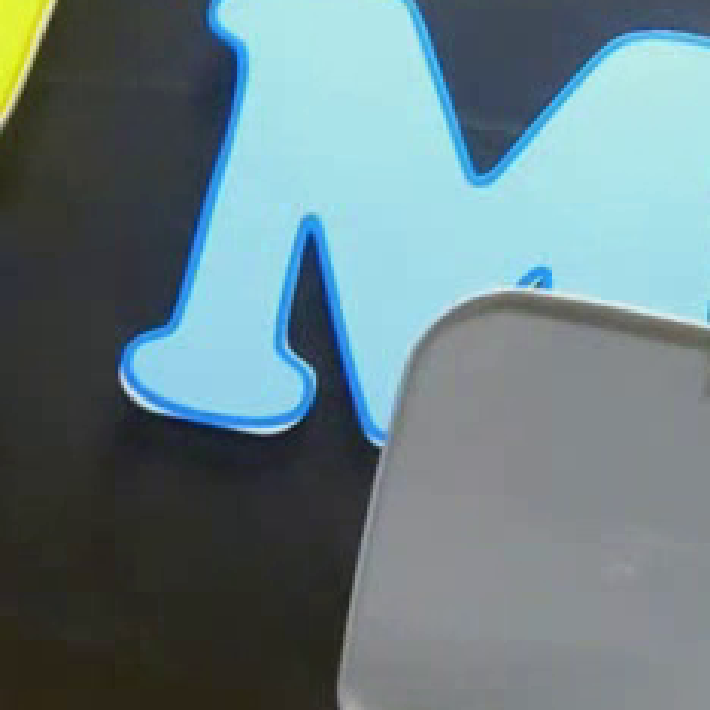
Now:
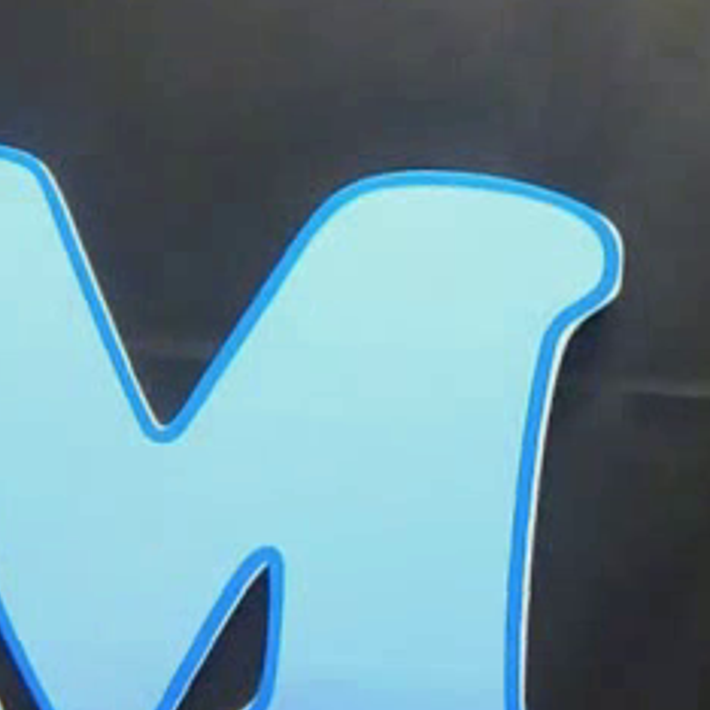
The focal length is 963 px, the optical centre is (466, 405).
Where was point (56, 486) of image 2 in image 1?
[394, 212]
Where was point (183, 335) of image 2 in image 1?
[497, 119]
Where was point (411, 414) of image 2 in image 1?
[652, 190]
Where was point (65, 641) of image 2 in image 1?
[377, 331]
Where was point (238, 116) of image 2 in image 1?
out of view
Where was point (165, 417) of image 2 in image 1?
[482, 171]
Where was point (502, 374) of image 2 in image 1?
out of view
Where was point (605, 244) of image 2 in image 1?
out of view
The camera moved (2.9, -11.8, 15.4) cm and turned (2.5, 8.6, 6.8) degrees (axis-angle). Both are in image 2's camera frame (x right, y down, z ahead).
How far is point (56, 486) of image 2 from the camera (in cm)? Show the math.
Match in image 1: (394, 212)
Lens distortion: too large to triangulate
Depth ≈ 33.9 cm
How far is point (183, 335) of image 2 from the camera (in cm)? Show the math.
Match in image 1: (497, 119)
Lens distortion: too large to triangulate
Depth ≈ 34.8 cm
